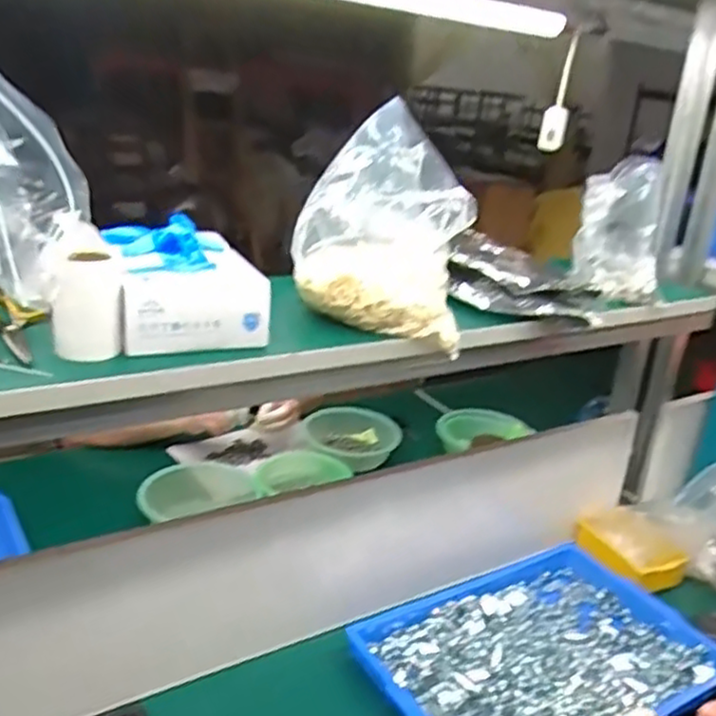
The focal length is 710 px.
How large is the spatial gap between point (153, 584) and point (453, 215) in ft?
1.591

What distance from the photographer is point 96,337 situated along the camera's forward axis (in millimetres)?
593

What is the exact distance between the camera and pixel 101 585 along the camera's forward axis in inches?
28.32

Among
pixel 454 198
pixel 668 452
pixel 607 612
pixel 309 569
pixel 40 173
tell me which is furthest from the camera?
pixel 668 452

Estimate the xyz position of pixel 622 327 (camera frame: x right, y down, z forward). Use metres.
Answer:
(0.323, -0.038, 0.867)

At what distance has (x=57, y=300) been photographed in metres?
0.555

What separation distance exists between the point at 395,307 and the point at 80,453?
0.771 m

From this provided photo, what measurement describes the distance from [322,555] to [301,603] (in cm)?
6.9

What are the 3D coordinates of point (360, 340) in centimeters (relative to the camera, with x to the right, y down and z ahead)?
(0.2, -1.7, 69.2)

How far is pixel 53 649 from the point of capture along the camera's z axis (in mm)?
713

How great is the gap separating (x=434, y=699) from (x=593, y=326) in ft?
1.529

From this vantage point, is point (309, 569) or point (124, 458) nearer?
point (309, 569)

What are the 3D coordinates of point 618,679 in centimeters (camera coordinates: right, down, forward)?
(31.8, 39.2, 86.7)

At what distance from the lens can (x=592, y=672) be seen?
2.884ft

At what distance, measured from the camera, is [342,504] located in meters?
0.849

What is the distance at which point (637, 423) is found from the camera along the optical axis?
1151 mm

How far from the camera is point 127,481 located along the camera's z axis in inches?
50.44

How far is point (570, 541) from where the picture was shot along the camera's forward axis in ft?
3.568

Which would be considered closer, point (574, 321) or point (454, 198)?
point (454, 198)

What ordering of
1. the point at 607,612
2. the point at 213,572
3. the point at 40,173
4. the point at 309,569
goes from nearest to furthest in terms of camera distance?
the point at 40,173 < the point at 213,572 < the point at 309,569 < the point at 607,612

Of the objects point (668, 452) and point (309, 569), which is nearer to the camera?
point (309, 569)

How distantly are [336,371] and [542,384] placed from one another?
3.326ft

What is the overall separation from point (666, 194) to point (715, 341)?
2.770 feet
